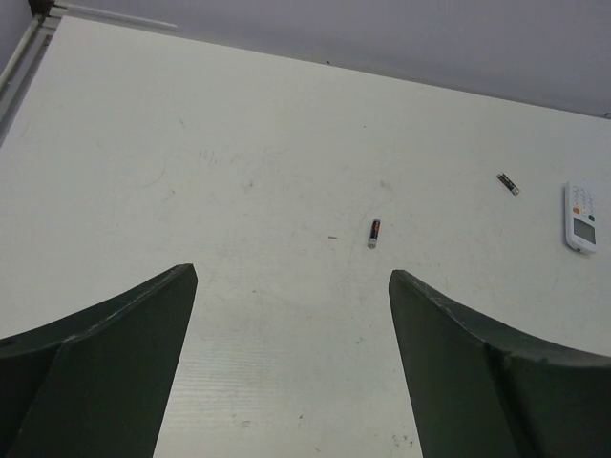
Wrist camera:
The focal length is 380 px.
**The point at column 555, row 75 and the point at column 238, row 252: which is further from the camera? Answer in a sentence.**
Depth comparison of the point at column 555, row 75 and the point at column 238, row 252: the farther is the point at column 555, row 75.

**How far away from the viewer does the matte white worktop at column 240, row 124 sit? Answer in a sentence. If it isn't there, say 'skip'.**
In this image, the depth of the matte white worktop at column 240, row 124 is roughly 21.0 inches.

**What is the distance between the camera and the point at column 36, row 263? Answer in a sentence.**
The point at column 36, row 263 appears at a camera distance of 14.6 inches.

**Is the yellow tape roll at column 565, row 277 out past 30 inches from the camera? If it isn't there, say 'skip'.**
skip

